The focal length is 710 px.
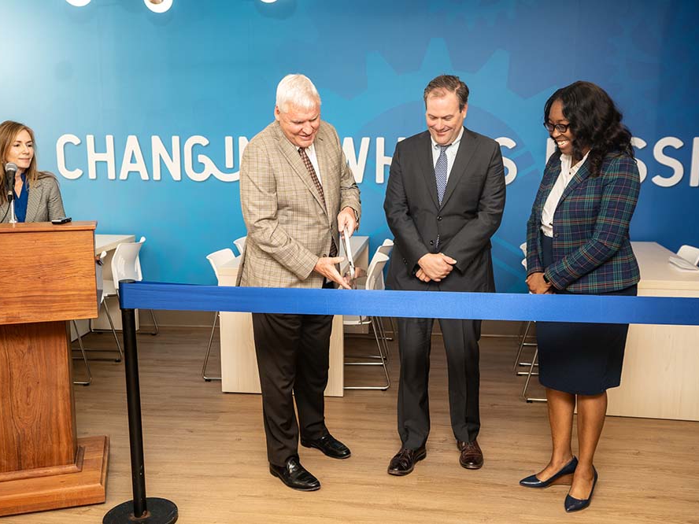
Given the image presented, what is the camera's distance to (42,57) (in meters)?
5.87

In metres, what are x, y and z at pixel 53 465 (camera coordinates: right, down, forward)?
(-1.30, 0.90, 3.11)

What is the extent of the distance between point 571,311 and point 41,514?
2315 millimetres

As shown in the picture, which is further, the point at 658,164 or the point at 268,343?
the point at 658,164

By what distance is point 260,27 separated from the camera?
5.70 metres

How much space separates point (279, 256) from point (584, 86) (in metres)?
1.41

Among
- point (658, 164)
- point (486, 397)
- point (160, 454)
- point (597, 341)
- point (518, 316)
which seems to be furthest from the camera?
point (658, 164)

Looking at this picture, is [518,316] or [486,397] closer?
[518,316]

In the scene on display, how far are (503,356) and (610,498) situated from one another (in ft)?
7.21

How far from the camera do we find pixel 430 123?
316cm

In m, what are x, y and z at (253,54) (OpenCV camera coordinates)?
(-0.78, -1.68, 5.75)

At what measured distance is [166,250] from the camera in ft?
20.0

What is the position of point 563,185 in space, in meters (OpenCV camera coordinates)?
(0.89, -0.32, 2.95)

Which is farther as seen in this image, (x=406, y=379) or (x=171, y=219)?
(x=171, y=219)

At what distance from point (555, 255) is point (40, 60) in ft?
15.7

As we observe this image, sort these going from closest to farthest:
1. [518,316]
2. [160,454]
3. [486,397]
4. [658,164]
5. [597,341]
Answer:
[518,316] < [597,341] < [160,454] < [486,397] < [658,164]

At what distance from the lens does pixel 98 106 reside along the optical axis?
19.4ft

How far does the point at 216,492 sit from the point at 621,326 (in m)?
1.89

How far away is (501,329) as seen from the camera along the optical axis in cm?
588

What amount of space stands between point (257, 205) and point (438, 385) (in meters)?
2.20

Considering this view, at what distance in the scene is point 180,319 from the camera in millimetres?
6113

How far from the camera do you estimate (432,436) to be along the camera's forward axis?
150 inches

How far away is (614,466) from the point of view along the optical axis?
3.45 metres
